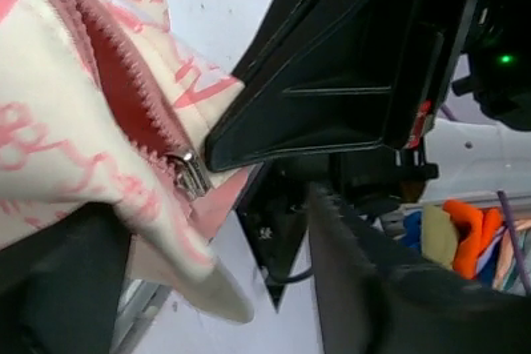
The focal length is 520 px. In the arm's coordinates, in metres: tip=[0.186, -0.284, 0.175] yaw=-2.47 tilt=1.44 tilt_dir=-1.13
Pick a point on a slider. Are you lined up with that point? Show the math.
Slider: at (188, 173)
Going straight down, the gripper lands at: (169, 203)
Gap right in the picture: about 0.007 m
Gap up in the picture: about 0.012 m
Picture right, in the arm's axes = (cos(yaw), sin(yaw)) = (cos(-2.47), sin(-2.47)) = (-0.783, -0.622)
Picture up, in the arm's axes = (-sin(yaw), cos(yaw)) = (0.622, -0.783)
Move = gap right * picture right + gap up * picture up = 0.007 * (-0.783, -0.622) + 0.012 * (0.622, -0.783) = (0.002, -0.014) m
Goal = tip + move = (0.186, -0.284) + (0.002, -0.014) = (0.188, -0.298) m
Length of the move = sqrt(0.002^2 + (-0.014)^2) = 0.014 m
Lined up (within 0.02 m)? 0.014 < 0.02, so yes
